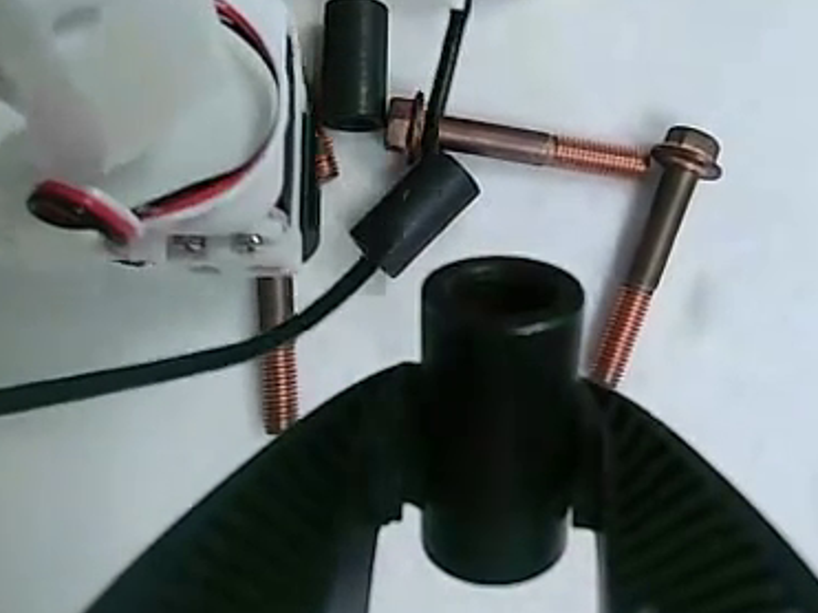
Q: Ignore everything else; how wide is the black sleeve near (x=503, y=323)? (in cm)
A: About 2.1 centimetres.
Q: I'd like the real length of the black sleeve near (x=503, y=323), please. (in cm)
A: close to 4.2 centimetres
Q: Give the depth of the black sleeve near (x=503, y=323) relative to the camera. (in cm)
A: 11.5 centimetres.
